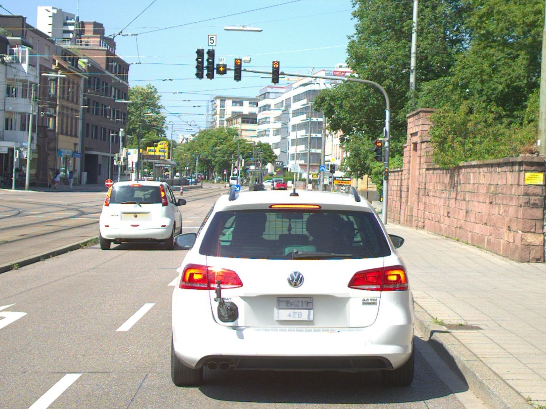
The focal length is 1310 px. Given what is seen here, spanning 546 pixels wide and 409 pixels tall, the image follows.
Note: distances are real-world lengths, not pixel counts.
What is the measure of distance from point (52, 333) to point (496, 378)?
17.3 ft

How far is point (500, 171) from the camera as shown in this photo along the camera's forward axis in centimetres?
2802

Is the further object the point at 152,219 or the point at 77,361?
the point at 152,219

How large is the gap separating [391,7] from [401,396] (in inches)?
2195

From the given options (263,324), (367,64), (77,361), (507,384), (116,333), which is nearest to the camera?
(263,324)

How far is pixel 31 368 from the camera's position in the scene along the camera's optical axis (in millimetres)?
10669

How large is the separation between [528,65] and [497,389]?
128ft

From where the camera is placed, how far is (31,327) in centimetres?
1367

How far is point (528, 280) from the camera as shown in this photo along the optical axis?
65.1 ft

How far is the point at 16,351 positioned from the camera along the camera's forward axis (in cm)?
1175

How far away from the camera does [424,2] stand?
2306 inches

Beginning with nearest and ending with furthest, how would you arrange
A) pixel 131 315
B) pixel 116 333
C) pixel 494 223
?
pixel 116 333
pixel 131 315
pixel 494 223

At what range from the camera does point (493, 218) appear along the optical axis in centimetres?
2886

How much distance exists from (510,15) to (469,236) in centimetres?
1696

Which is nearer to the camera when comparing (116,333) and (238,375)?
(238,375)

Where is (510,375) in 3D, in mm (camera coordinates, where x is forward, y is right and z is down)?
(9697, 1766, 1263)

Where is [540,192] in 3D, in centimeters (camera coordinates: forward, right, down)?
(2466, 506, -22)

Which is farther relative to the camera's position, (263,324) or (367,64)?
(367,64)

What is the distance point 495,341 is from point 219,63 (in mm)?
37824

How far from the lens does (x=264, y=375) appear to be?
8.42 meters

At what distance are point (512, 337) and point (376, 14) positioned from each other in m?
50.7

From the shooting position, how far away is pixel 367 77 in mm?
59975

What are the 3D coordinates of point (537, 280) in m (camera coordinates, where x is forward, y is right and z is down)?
(19.89, 4.03, 1.16)
